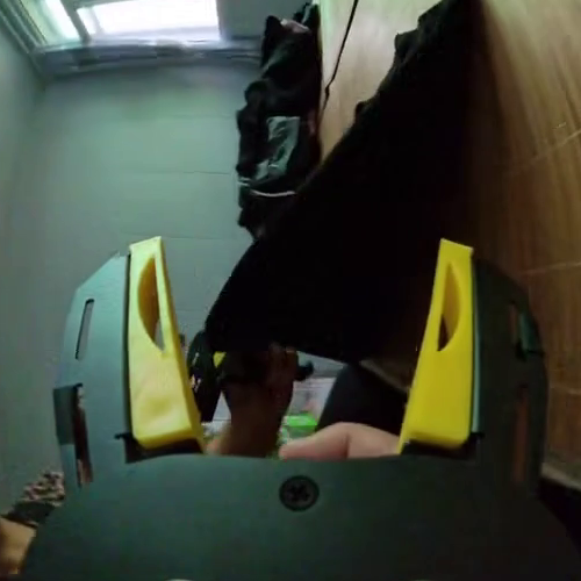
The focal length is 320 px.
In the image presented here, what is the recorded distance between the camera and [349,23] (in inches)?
23.71

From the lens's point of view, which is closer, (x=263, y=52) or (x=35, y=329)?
(x=263, y=52)

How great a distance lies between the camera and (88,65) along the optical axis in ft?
7.675

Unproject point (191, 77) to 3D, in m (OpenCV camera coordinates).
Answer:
(-0.956, -1.939, 2.517)

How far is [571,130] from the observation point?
0.128 m

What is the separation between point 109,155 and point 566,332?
3.138m

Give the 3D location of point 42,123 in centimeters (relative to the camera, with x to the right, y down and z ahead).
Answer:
(-247.4, -152.8, 236.9)

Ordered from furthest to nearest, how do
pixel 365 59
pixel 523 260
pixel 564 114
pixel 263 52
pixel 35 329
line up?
pixel 35 329
pixel 263 52
pixel 365 59
pixel 523 260
pixel 564 114

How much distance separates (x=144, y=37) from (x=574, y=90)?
10.881 feet

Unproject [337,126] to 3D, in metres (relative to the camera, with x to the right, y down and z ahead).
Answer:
(0.125, -0.442, 0.796)

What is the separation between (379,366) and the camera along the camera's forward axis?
470 millimetres

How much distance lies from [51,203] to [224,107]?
178.7 cm

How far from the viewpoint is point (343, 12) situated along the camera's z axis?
65.8cm

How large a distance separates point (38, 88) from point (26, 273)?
1888 millimetres

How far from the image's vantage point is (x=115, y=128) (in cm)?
246.1

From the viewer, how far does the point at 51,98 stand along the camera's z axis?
93.63 inches

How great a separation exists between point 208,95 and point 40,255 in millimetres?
2066

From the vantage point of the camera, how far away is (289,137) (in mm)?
1121

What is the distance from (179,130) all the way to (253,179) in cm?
166.8

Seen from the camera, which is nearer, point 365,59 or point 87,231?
point 365,59

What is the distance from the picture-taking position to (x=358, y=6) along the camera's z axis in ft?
1.727

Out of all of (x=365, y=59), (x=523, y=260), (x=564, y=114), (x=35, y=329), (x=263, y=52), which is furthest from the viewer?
(x=35, y=329)
